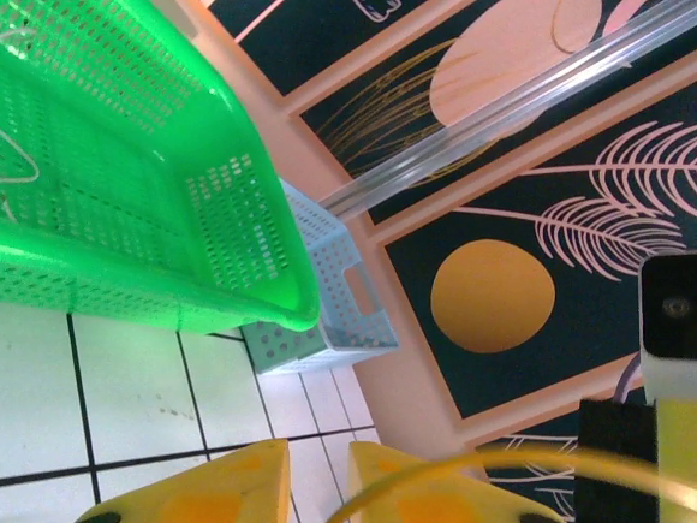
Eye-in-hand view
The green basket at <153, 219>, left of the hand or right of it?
Left
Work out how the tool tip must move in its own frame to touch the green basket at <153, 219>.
Left 13.9 centimeters; down 5.4 centimeters; forward 32.5 centimeters
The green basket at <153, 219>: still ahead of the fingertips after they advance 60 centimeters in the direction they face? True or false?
False
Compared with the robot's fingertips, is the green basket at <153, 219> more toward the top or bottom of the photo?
Top
